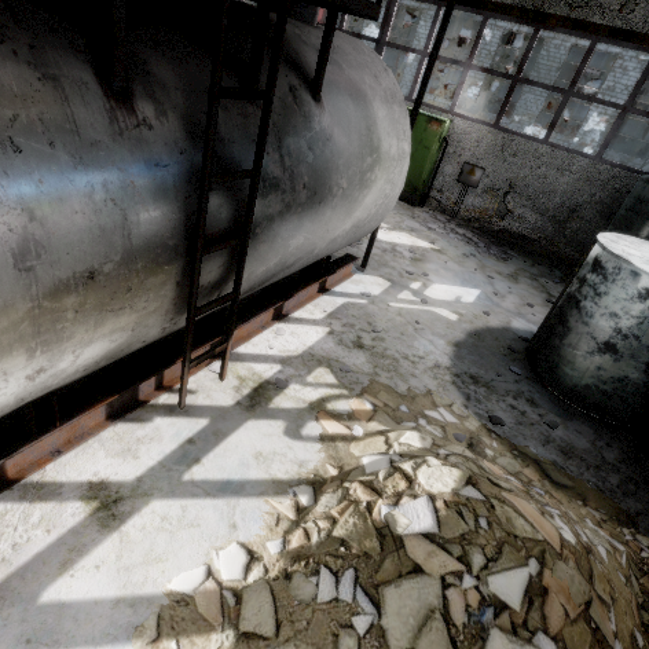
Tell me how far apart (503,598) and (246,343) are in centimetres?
396

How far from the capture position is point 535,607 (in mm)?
3163

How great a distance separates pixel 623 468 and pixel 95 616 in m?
6.05

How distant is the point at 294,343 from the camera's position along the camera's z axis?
6193 millimetres

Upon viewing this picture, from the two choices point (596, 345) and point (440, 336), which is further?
point (440, 336)

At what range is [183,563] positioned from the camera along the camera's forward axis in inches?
137

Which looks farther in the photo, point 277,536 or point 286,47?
point 286,47

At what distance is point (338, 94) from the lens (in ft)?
16.9

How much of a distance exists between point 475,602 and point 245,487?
82.3 inches

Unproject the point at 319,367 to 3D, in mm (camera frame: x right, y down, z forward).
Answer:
(-72, 571, 5885)

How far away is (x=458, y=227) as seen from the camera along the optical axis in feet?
40.7

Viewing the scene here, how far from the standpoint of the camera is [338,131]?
5077 millimetres

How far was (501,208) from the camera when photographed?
12.6 metres

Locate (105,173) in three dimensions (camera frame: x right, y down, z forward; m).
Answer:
(-1.39, -0.95, 2.70)

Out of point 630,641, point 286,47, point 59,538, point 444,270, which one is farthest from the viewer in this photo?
point 444,270

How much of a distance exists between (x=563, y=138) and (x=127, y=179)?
35.3 m

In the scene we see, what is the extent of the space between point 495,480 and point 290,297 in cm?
367

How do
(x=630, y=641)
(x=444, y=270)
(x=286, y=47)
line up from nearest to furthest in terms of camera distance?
(x=630, y=641), (x=286, y=47), (x=444, y=270)

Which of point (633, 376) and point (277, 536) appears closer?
point (277, 536)

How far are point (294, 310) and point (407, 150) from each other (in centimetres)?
308

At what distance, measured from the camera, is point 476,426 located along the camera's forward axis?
569cm

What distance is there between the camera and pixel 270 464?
14.6 feet

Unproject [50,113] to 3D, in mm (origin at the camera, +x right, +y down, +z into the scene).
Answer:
(-1559, -1200, 2413)
